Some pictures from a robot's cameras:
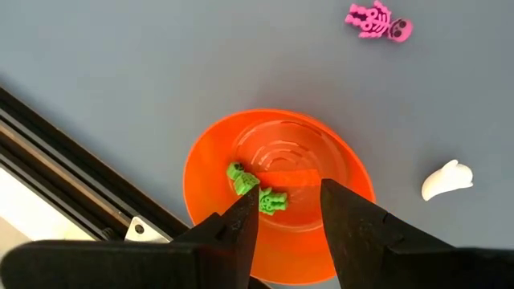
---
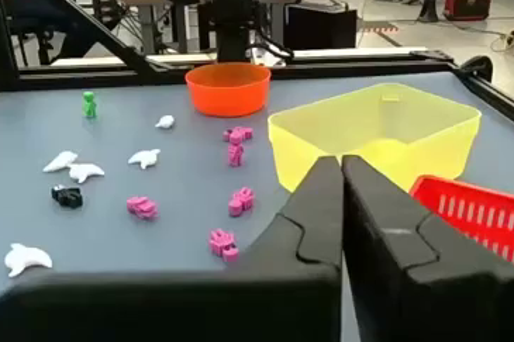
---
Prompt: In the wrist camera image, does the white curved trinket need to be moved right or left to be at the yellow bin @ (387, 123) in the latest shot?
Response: right

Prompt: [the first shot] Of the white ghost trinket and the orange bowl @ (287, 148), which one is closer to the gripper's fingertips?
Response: orange bowl

